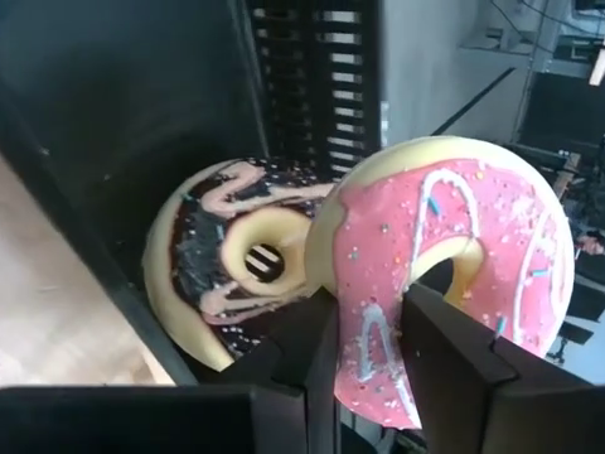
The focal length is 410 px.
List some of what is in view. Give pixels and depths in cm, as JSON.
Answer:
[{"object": "chocolate-iced donut", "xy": [231, 259], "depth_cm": 13.1}]

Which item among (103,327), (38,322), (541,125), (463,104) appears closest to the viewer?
(38,322)

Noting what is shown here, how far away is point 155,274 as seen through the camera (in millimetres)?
127

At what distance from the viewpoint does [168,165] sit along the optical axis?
152 millimetres

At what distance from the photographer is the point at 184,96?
5.78 inches

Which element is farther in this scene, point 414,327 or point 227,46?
point 227,46

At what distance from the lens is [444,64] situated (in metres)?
2.372

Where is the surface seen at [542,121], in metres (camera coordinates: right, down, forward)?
(2.144, -0.940, 3.473)

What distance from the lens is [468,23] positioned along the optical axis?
243.3 cm

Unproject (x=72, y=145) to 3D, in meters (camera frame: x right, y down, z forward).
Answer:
(-0.067, -0.024, 0.124)

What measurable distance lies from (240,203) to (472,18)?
9.314ft

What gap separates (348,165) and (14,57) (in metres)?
0.120

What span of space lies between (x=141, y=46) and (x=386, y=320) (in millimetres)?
109

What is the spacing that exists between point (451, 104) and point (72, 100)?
9.385 feet

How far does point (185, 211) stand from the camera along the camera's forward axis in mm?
130

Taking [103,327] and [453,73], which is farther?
[453,73]

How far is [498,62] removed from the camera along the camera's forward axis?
2.940 meters

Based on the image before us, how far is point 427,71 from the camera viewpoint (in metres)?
2.241
